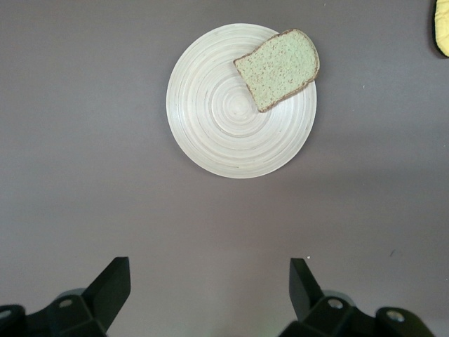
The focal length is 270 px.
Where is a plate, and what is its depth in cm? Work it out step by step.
Pixel: (234, 140)
Endpoints: (193, 42), (284, 164)
Size in the image = √((284 − 193)² + (164 − 42)²) = 152 px
True size ≈ 30.0 cm
Depth = focal length × true size ÷ size in the image = 270 × 30.0 ÷ 152 = 53.3 cm
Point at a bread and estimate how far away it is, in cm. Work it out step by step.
Pixel: (276, 70)
Endpoints: (247, 86), (314, 46)
Size in the image = √((314 − 247)² + (86 − 46)²) = 78 px
True size ≈ 14.0 cm
Depth = focal length × true size ÷ size in the image = 270 × 14.0 ÷ 78 = 48.5 cm
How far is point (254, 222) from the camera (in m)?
0.626
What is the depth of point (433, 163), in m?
0.571
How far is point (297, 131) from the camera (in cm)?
54.8
